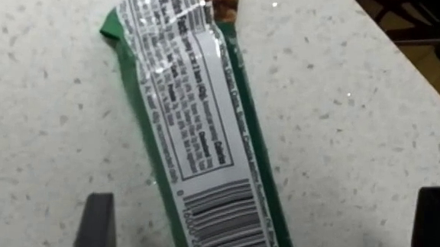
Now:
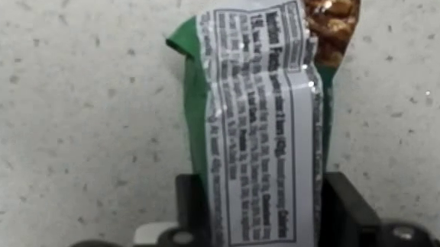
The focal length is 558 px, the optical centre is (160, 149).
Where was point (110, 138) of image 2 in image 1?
[66, 162]
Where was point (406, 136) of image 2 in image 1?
[335, 135]
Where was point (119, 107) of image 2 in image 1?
[71, 132]
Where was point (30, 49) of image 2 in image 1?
out of view
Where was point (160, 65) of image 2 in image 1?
[105, 90]
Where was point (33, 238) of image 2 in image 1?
out of view
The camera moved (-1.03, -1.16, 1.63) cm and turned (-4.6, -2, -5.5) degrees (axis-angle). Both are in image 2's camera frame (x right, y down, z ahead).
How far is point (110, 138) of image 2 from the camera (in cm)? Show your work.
Same point in image 1: (66, 162)
Lens distortion: small
Corrected for the turn = (66, 162) rotated by (4.6, 2, 5.5) degrees = (87, 109)
Disparity in y = 109 - 138 = -29 px
Pixels from centre = 109 - 149 = -40 px
Depth = (focal length · move down - pixels from centre · move ahead) / disparity = (558 · (-1.16) - (-40) · 1.63) / (-29) = (-647.28 - (-65.2)) / (-29) = -582.08 / (-29) = 20.1 cm
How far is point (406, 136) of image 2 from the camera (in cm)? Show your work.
Same point in image 1: (335, 135)
Lens distortion: small
Corrected for the turn = (335, 135) rotated by (4.6, 2, 5.5) degrees = (360, 108)
Disparity in x = 360 - 406 = -46 px
Pixels from centre = 360 - 160 = 200 px
Depth = (focal length · move right - pixels from centre · move ahead) / disparity = (558 · (-1.03) - 200 · 1.63) / (-46) = (-574.74 - 326) / (-46) = -900.74 / (-46) = 19.6 cm
